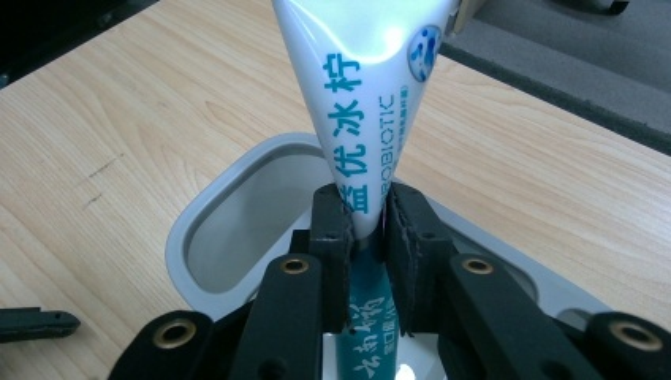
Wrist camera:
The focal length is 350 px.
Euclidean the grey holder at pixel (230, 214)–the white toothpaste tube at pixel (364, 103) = 9.0 cm
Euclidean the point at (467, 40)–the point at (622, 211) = 120.1 cm
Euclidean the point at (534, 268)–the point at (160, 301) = 20.6 cm
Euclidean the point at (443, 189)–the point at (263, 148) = 16.5 cm
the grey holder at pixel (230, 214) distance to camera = 13.9 cm
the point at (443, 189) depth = 25.7 cm
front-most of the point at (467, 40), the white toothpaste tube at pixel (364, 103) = The white toothpaste tube at pixel (364, 103)
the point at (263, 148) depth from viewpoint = 13.5 cm
